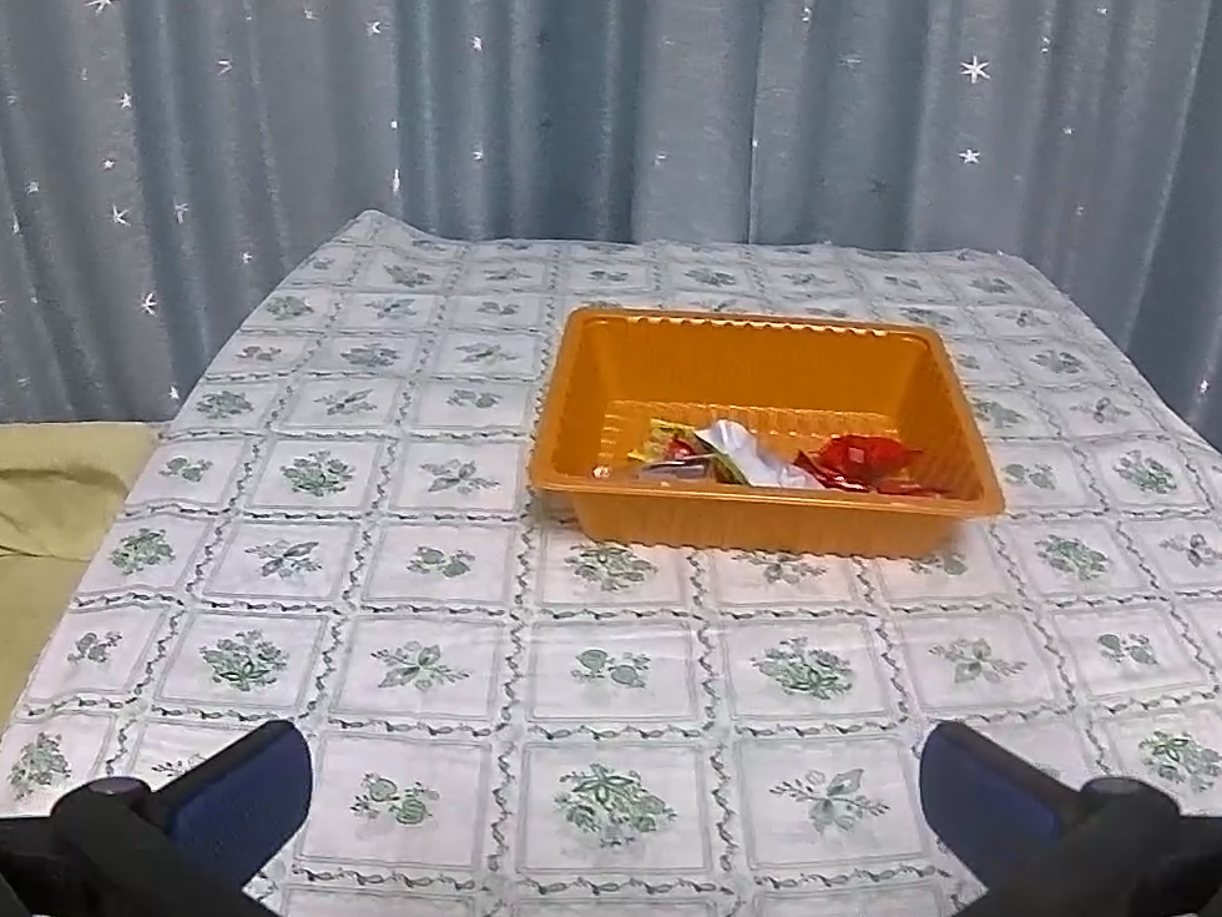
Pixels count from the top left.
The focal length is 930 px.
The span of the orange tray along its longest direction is 27.4 cm.
